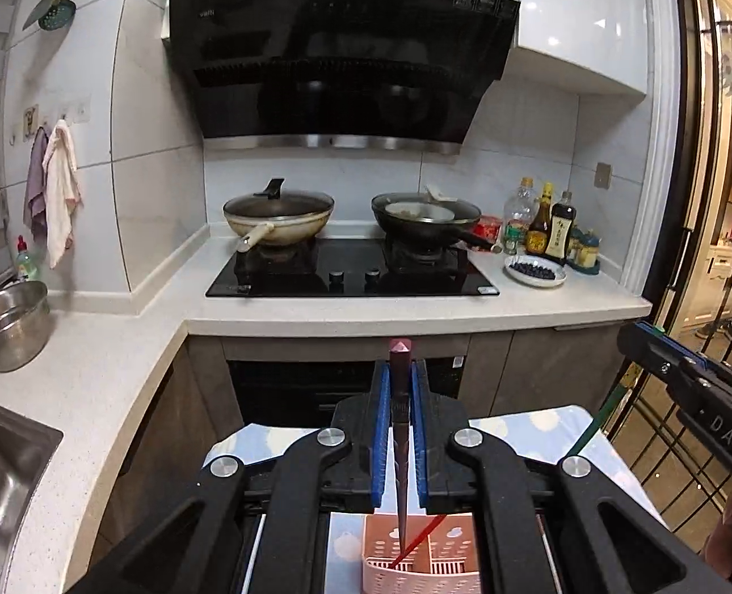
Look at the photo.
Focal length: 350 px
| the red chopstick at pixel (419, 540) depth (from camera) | 27.7 centimeters |
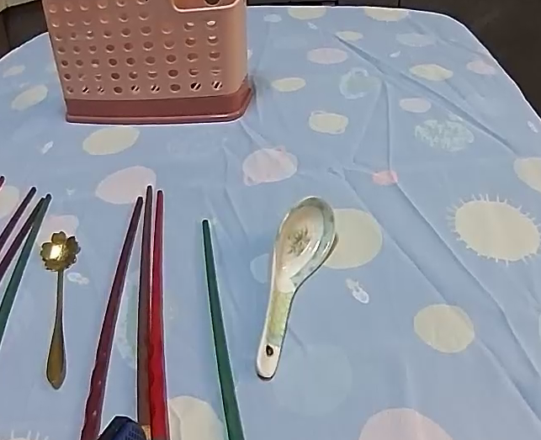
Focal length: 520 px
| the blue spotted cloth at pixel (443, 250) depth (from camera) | 31.7 centimeters |
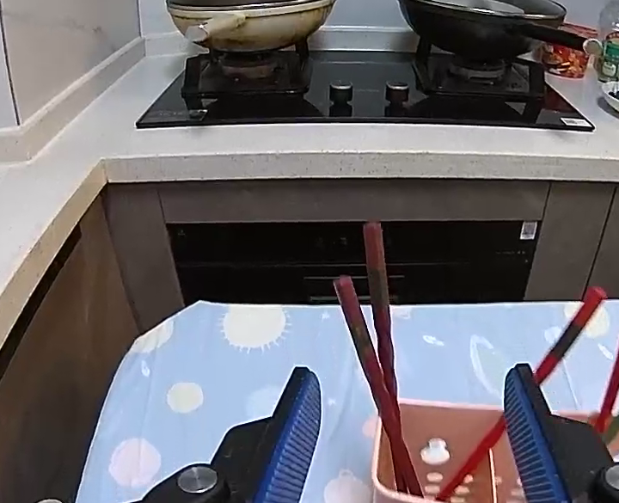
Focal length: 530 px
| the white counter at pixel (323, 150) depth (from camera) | 71.8 centimeters |
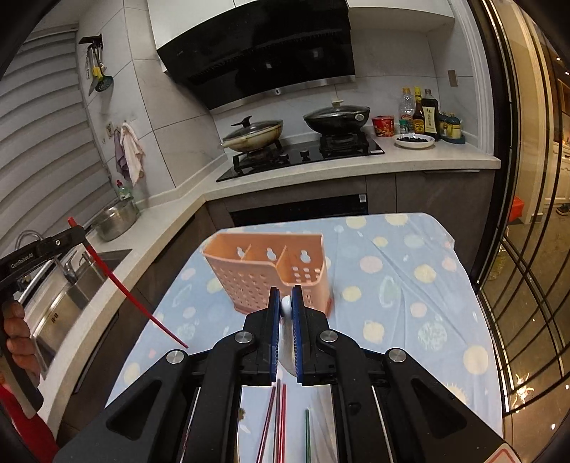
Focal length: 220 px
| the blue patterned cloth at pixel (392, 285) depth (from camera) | 36.9 centimeters |
